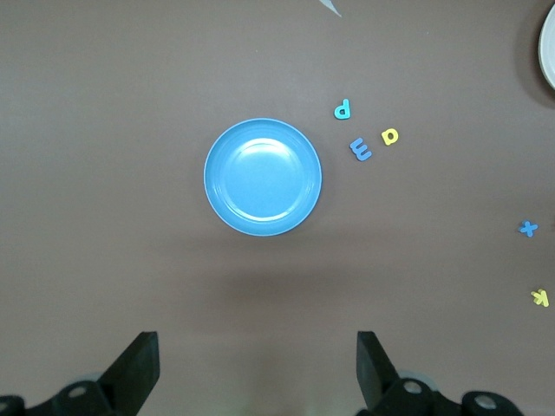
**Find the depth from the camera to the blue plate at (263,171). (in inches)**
About 22.8 in.

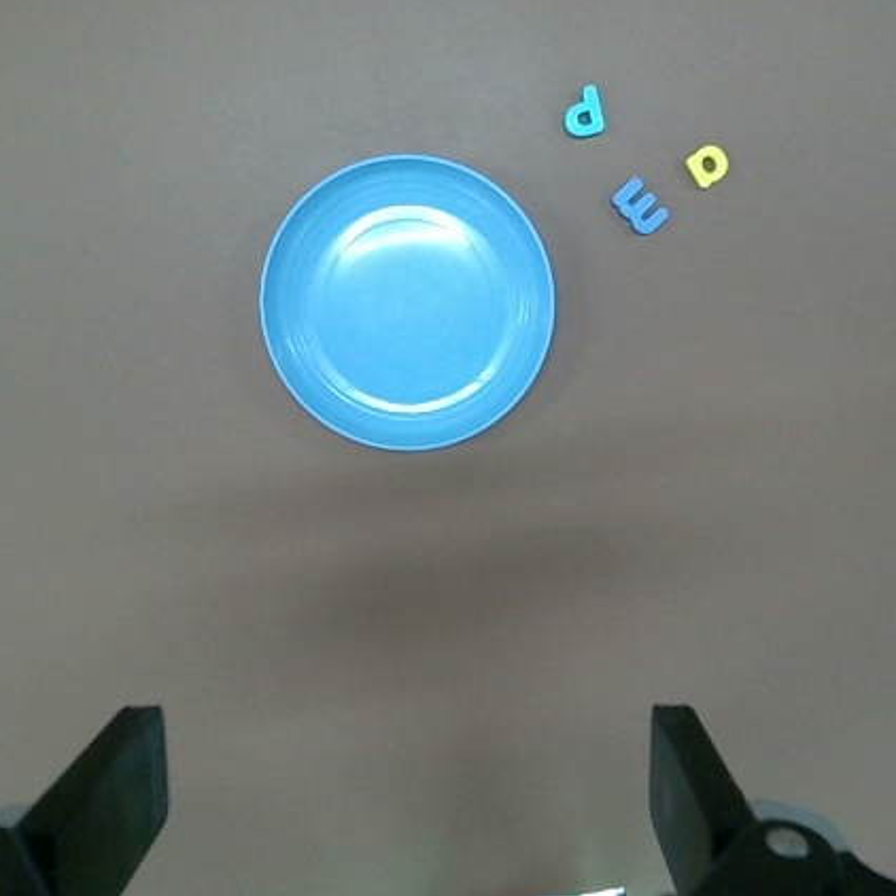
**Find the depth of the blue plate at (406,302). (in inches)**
About 22.5 in.

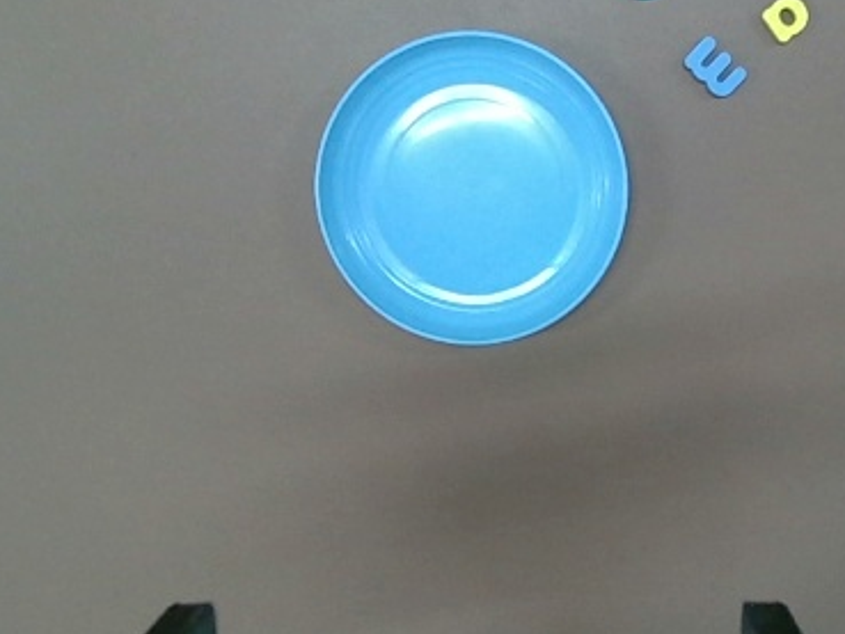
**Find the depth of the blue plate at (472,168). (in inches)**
About 22.7 in.

